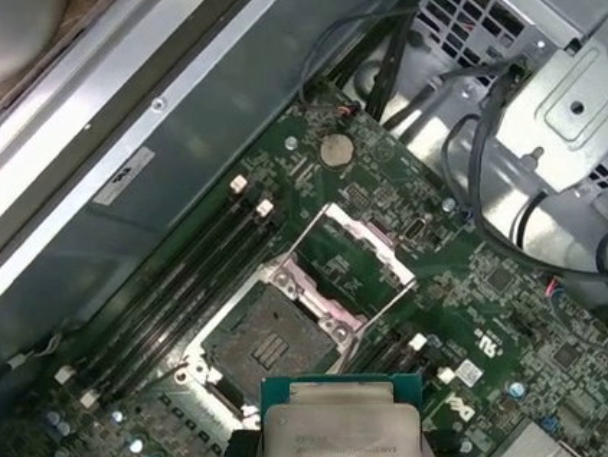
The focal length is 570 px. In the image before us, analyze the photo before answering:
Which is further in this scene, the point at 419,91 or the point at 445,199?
the point at 419,91

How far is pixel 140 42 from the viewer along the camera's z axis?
379 millimetres

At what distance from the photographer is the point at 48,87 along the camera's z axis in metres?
0.378

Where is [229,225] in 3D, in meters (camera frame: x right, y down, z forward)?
(-0.044, -0.002, 0.339)

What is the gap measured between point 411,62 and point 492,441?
0.775 feet

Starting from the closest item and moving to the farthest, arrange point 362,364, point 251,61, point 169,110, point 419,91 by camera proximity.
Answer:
1. point 169,110
2. point 251,61
3. point 362,364
4. point 419,91

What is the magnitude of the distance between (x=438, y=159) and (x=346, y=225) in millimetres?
73

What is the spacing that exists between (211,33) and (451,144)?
202mm

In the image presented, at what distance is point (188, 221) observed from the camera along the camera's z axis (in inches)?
13.46

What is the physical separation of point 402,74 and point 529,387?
20.6cm

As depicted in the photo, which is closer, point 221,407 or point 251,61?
point 251,61

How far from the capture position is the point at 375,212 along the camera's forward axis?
13.40 inches

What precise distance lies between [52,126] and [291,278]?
190 mm

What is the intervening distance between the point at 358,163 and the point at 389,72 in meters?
0.061

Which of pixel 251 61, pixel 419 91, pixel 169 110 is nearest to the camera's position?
pixel 169 110

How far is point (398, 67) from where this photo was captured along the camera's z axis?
1.160 ft

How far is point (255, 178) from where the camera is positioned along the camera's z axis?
344 mm

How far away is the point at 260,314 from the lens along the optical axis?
13.15 inches

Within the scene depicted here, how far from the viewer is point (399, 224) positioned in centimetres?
33.9

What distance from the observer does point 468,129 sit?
1.171 ft

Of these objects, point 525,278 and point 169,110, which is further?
point 525,278

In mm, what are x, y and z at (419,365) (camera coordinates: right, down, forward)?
(66, 78, 324)

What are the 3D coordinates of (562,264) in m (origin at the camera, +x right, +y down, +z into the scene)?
(0.159, 0.022, 0.348)
